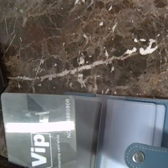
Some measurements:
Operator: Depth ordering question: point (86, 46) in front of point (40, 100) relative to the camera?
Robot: no
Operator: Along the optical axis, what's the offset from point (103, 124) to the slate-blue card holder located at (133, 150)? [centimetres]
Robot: -6.3 centimeters
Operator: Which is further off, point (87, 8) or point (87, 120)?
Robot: point (87, 8)
